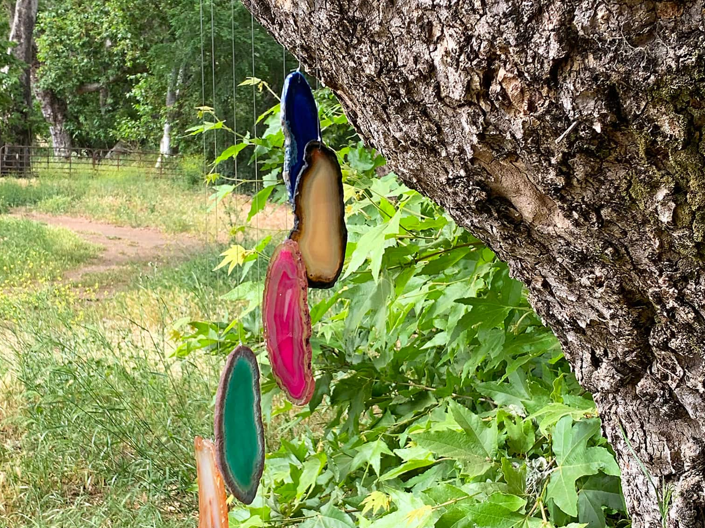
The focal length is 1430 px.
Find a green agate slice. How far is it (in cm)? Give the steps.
Location: (240, 425)
Edge pixels: (238, 346), (241, 502)
Apparent size = √((241 - 238)² + (502 - 346)²) = 156 px
True size ≈ 8.6 cm
Depth = focal length × true size / apparent size = 1430 × 8.6 / 156 = 78.8 cm
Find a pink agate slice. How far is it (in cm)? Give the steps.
Location: (289, 323)
Edge pixels: (283, 242), (296, 404)
Apparent size = √((296 - 283)² + (404 - 242)²) = 163 px
True size ≈ 9.4 cm
Depth = focal length × true size / apparent size = 1430 × 9.4 / 163 = 82.5 cm
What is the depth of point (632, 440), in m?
0.90
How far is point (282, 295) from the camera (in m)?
0.82
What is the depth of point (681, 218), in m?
0.78
